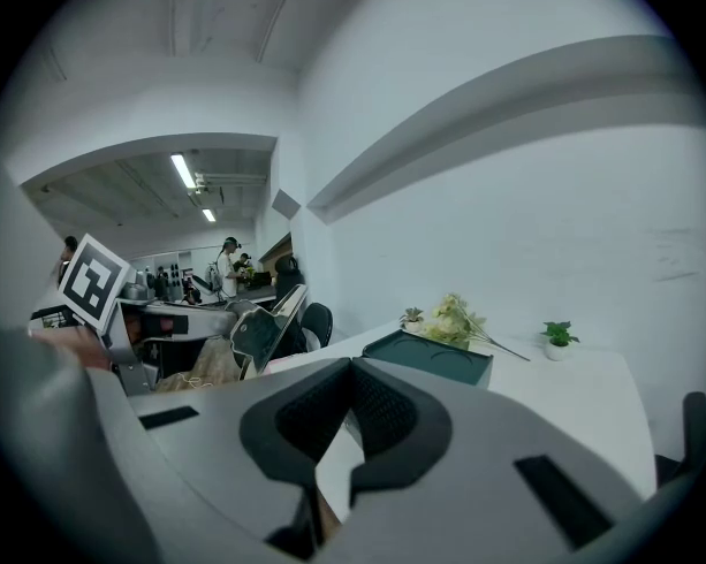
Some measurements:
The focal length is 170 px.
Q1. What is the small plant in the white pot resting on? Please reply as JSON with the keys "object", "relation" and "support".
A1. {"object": "small plant in a white pot", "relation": "on", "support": "white table"}

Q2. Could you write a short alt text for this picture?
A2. Wide-angle view past a gripper's dark jaws toward a white table with plants, pale flowers and a dark green tray, with people in the room beyond.

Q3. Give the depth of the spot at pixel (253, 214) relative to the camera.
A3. 4.373 m

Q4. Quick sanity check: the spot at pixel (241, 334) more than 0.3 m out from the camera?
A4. no

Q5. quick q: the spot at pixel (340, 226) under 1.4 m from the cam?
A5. yes

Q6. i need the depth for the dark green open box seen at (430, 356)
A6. 0.332 m

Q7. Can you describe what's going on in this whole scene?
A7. A fisheye camera looks out over a grey gripper with black textured jaws in a white-walled room. To the right is a white table, and to the left a black-and-white square marker stands out in front of a cluttered area. Farther back, people are standing under bright ceiling lights.

